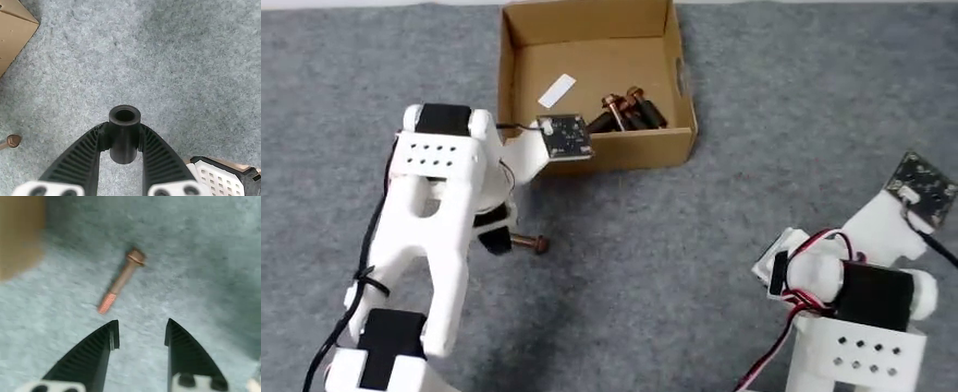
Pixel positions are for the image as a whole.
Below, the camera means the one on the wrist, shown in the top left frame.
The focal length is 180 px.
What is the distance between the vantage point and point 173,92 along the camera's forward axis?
0.239 metres

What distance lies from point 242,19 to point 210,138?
5.84 inches

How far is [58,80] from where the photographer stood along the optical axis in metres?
0.265

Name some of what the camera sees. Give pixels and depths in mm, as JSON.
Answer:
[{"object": "black sleeve", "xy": [124, 130], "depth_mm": 109}]

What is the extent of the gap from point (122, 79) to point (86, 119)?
7.8cm

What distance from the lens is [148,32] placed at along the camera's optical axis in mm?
234

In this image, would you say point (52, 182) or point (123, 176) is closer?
point (52, 182)

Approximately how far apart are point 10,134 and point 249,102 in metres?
0.349

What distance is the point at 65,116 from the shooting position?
0.271 metres

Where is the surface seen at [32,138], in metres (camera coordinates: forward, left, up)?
(0.287, 0.159, -0.063)

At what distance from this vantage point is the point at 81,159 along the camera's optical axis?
3.65 inches

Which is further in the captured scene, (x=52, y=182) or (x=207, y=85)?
(x=207, y=85)

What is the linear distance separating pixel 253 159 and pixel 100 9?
0.899 ft

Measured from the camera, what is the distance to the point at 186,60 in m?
0.231

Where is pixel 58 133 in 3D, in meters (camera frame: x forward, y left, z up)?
(0.277, 0.114, -0.053)

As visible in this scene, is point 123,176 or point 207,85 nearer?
point 207,85

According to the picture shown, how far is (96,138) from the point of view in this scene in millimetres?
110

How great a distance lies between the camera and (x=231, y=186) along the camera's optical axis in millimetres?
227
